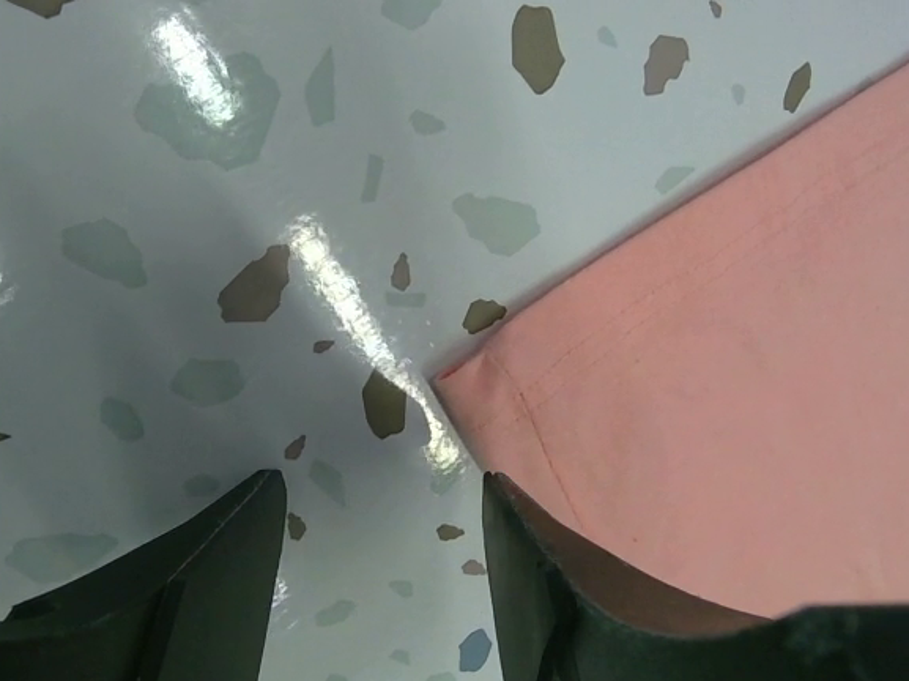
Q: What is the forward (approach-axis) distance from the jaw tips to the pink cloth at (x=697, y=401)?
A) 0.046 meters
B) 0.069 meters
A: A) 0.046 meters
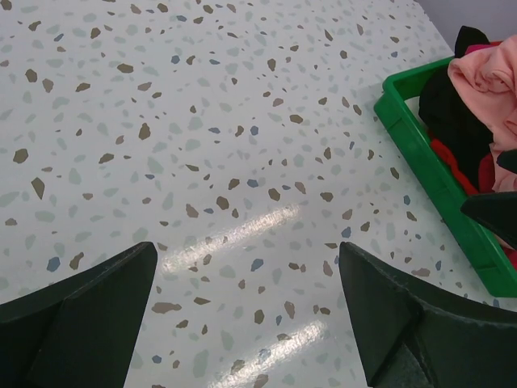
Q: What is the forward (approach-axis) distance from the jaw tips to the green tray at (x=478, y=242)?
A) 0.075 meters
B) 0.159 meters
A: B) 0.159 meters
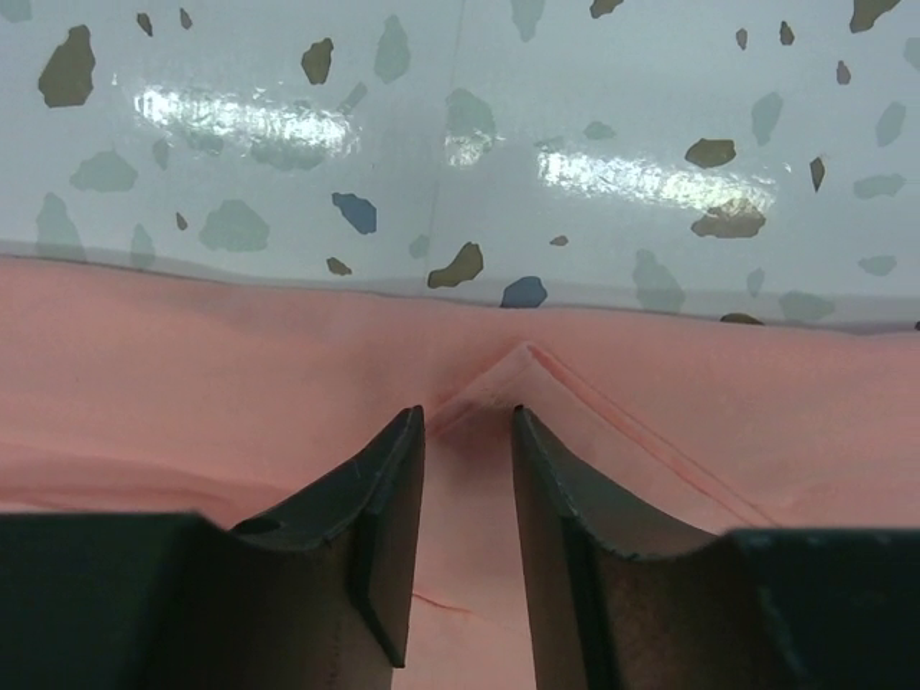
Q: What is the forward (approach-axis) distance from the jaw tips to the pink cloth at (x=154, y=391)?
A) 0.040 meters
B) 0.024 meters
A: B) 0.024 meters
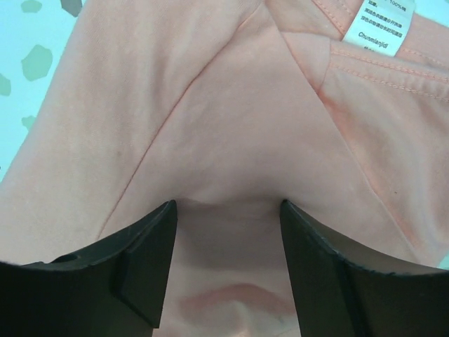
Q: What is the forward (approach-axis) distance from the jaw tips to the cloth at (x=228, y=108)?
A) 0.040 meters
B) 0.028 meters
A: A) 0.040 meters
